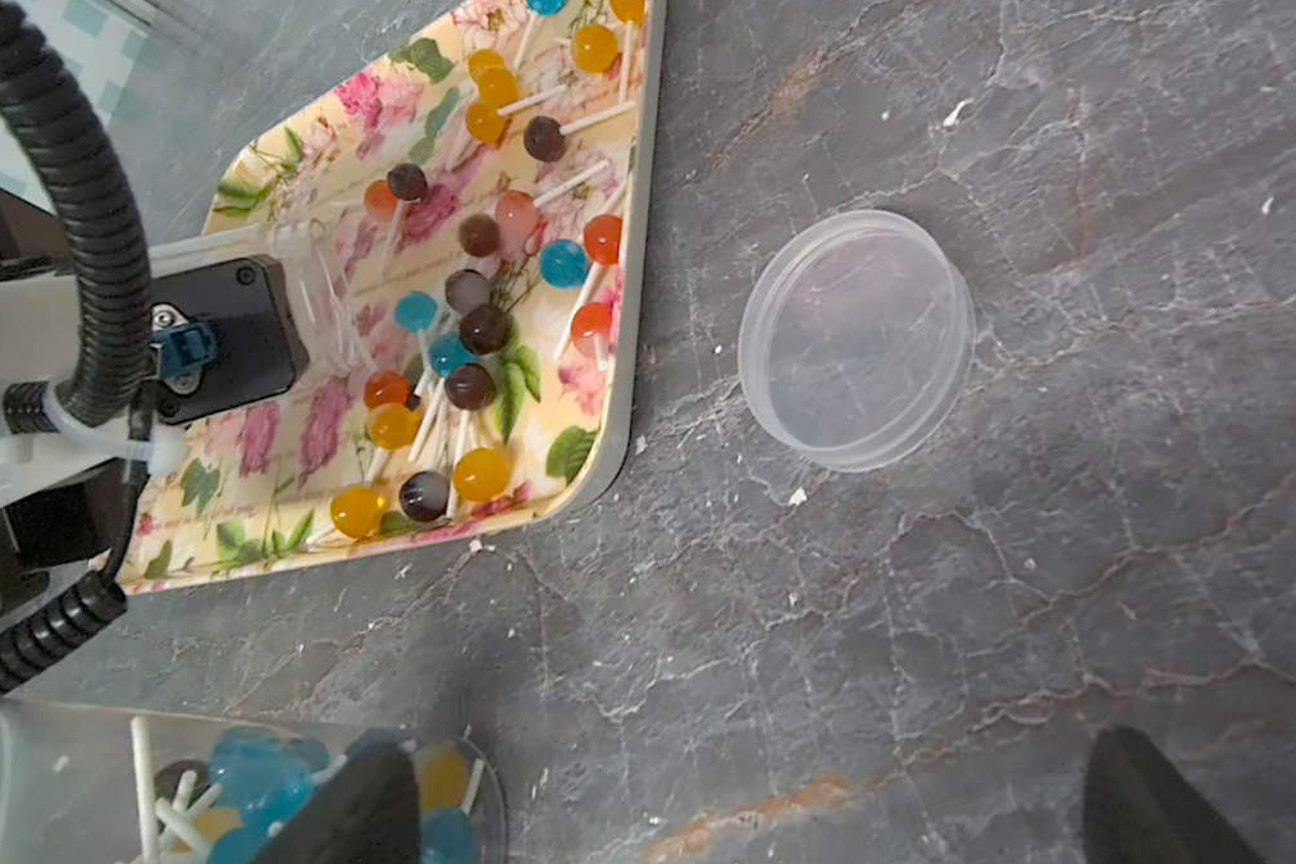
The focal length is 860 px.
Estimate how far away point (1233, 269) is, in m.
0.161
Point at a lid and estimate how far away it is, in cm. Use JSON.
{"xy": [858, 314], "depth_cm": 20.0}
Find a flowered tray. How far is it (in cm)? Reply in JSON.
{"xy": [236, 516], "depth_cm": 33.5}
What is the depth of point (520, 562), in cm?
24.2
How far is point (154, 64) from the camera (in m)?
0.694
